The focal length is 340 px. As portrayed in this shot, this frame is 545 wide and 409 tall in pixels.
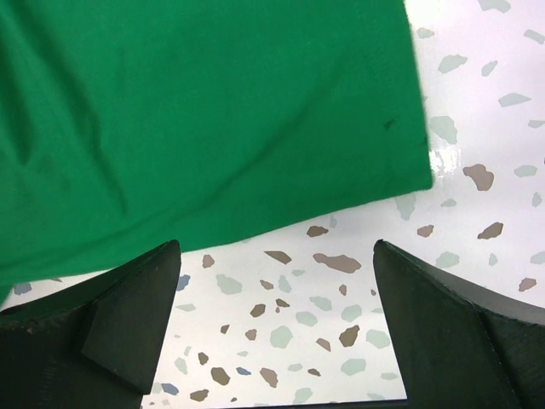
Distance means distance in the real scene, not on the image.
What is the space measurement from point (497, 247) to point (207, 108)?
19.5 cm

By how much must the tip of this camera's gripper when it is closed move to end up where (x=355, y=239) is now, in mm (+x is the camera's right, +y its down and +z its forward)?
(50, 1, 65)

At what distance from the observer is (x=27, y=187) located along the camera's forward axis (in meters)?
0.23

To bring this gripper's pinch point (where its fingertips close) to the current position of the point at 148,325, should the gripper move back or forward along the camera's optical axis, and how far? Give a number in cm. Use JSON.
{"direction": "back", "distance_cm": 3.6}

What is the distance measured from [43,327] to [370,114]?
6.83 inches

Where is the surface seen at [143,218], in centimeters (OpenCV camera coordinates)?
(-9.2, 0.6, 22.5)

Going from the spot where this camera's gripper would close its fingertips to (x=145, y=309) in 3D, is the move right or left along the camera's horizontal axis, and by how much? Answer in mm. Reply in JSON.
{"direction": "left", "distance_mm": 43}

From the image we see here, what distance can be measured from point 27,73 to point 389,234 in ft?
0.80

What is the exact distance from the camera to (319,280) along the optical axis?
0.747 feet

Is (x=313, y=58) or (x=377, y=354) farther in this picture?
(x=377, y=354)

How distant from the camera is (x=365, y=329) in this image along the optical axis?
236mm

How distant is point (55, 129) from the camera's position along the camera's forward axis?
21.2cm

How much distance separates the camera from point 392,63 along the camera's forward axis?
17.6cm

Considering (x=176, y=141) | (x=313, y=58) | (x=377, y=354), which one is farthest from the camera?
(x=377, y=354)

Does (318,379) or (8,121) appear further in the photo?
(318,379)

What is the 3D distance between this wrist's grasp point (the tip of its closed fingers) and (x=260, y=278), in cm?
8.9

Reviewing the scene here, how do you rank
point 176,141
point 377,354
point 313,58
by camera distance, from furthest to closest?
point 377,354 > point 176,141 > point 313,58

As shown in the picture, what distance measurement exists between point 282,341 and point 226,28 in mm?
210

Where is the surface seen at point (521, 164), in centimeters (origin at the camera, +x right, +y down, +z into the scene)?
(13.6, -2.6, 18.6)

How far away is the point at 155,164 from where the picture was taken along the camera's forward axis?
212 mm

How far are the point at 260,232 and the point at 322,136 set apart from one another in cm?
7.3

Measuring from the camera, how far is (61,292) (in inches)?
3.50

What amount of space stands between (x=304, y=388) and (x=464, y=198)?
0.606 ft

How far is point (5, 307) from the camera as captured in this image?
27.5 cm

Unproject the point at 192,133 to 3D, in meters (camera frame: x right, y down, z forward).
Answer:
(-0.053, -0.046, 0.203)

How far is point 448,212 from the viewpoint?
20.0 cm
